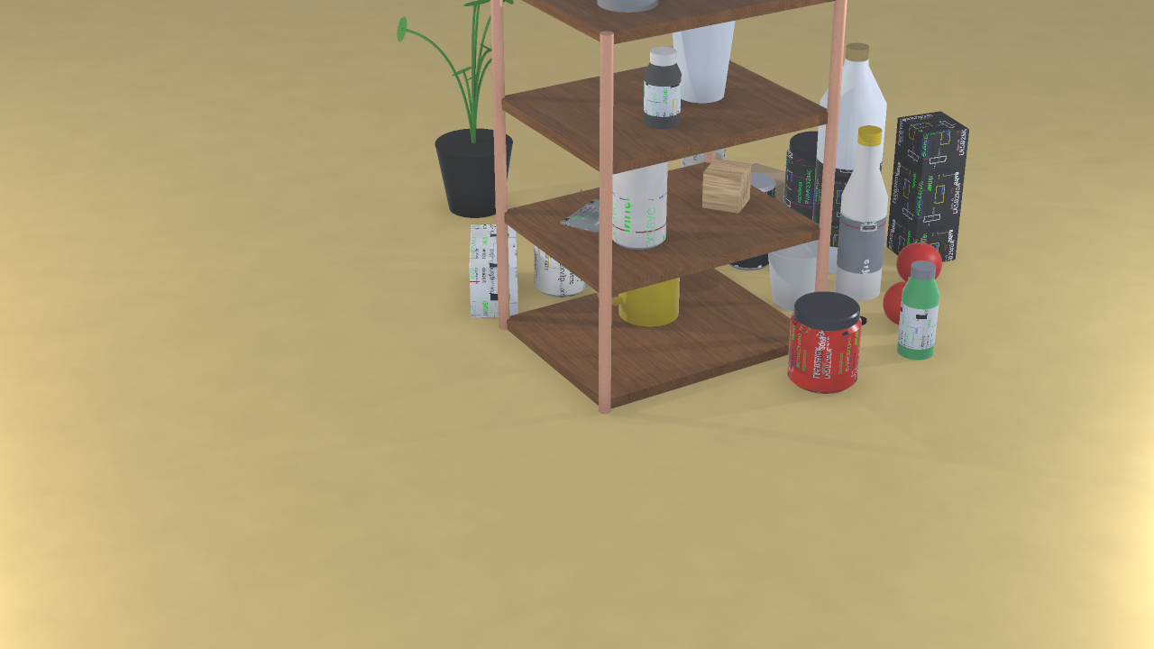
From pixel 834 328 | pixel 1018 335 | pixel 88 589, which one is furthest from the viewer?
pixel 1018 335

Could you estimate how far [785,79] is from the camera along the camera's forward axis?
3.112 metres

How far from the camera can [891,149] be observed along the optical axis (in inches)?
111.26

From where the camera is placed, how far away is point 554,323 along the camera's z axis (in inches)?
89.40

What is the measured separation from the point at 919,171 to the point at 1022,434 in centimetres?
47.3

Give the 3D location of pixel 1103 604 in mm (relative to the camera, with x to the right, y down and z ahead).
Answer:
(524, 279, 1766)

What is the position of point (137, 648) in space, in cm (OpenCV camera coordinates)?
(-42.3, 31.2, 170.6)

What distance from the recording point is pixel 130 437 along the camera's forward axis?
2.051 m

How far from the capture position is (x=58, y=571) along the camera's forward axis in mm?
1818

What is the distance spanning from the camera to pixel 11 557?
1.840 m

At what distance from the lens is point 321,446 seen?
2.032 m

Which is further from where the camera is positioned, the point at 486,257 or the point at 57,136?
the point at 57,136

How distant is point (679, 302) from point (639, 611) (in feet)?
2.133

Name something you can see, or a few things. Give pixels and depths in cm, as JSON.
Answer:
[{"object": "box", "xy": [489, 272], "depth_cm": 228.3}]

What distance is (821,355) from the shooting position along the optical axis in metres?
2.107

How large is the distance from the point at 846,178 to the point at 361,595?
3.080ft

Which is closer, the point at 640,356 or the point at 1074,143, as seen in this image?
the point at 640,356

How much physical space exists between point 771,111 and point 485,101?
100.6cm
